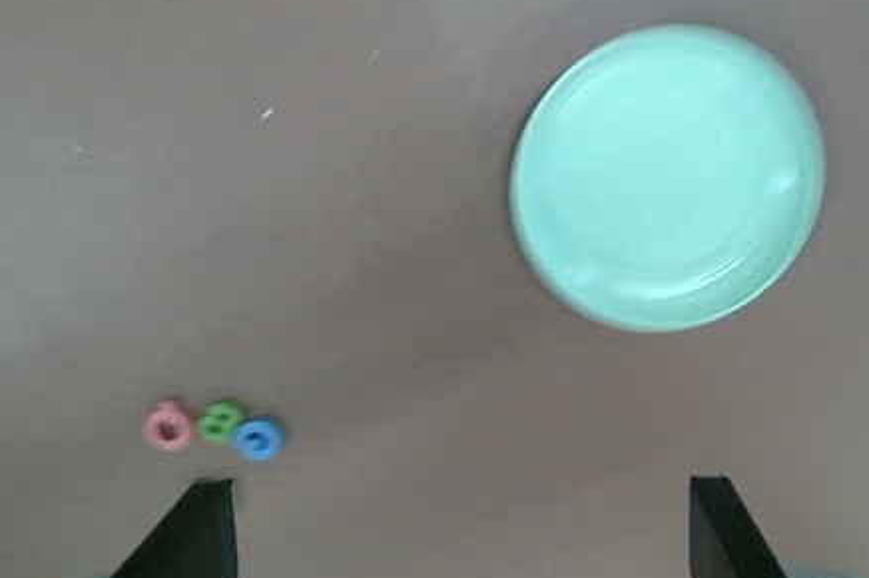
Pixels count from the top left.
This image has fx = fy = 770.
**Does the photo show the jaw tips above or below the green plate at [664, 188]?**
below

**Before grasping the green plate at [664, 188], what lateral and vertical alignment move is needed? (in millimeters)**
117 right; 34 up

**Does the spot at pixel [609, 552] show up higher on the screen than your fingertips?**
no

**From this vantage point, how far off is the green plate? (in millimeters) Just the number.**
521

